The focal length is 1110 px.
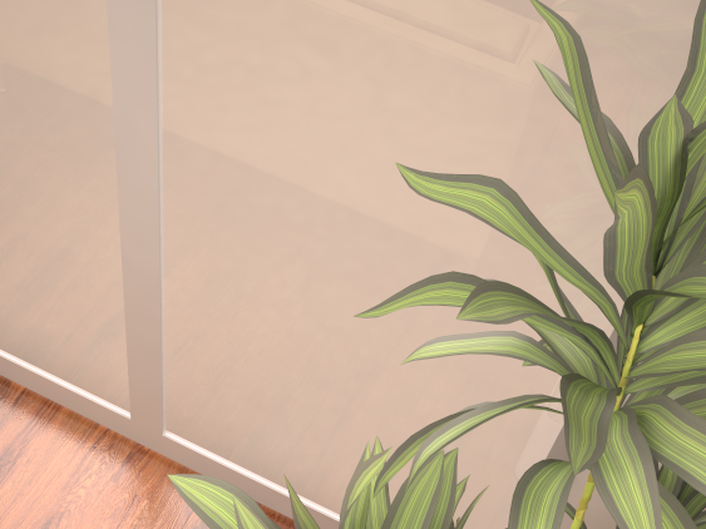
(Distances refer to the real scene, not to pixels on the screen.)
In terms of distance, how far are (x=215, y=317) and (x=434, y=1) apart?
3.25 feet

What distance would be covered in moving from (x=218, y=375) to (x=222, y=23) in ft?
3.14

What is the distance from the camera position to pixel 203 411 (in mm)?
2760

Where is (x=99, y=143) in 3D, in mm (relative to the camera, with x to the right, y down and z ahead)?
(-510, -242, 2265)

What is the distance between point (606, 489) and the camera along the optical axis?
1179 mm

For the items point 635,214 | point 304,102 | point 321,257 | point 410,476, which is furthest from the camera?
point 321,257

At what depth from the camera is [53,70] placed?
7.18 feet

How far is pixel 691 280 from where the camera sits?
1.13 metres

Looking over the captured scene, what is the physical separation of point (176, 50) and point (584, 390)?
109cm

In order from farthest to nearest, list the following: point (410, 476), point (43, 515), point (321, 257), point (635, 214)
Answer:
point (43, 515), point (321, 257), point (410, 476), point (635, 214)

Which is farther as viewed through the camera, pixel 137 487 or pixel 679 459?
pixel 137 487

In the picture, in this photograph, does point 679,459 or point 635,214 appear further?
point 679,459

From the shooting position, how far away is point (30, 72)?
2.22 m

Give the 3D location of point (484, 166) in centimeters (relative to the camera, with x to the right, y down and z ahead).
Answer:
(21, -16, 189)

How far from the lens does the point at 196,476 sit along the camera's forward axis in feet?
4.39

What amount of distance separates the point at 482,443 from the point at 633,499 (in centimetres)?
120

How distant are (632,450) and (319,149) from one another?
0.97m

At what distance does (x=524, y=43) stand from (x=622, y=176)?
44 centimetres

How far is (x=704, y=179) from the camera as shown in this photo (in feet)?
4.08

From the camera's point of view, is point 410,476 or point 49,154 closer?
point 410,476

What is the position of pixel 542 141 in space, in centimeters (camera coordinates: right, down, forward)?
(29, -19, 181)

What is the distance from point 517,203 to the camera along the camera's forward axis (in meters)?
1.25

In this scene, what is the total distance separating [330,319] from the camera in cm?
231
